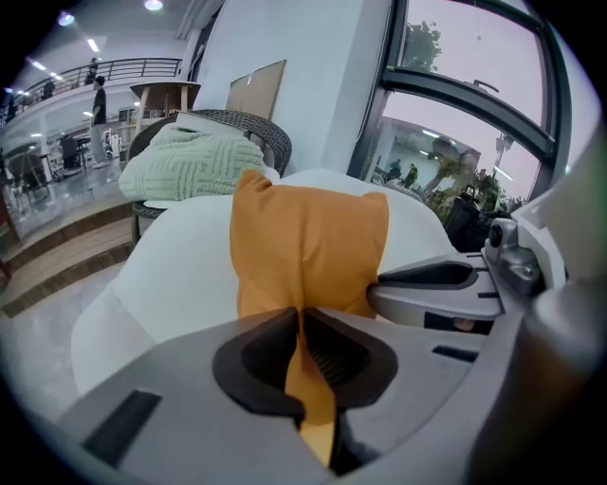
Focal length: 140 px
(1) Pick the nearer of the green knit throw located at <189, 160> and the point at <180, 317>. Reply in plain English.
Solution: The point at <180, 317> is closest.
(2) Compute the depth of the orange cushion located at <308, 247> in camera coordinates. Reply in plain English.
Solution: 116 millimeters from the camera.
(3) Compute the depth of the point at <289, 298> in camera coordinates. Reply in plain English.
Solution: About 113 millimeters.
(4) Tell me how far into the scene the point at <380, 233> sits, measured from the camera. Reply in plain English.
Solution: It's about 135 millimeters away.
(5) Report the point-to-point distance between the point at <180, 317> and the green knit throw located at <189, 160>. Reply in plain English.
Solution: Roughly 274 millimeters.
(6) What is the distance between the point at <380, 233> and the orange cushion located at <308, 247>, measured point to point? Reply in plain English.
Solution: 79 millimeters or so.
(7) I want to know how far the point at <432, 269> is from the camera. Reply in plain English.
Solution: Around 96 millimeters.
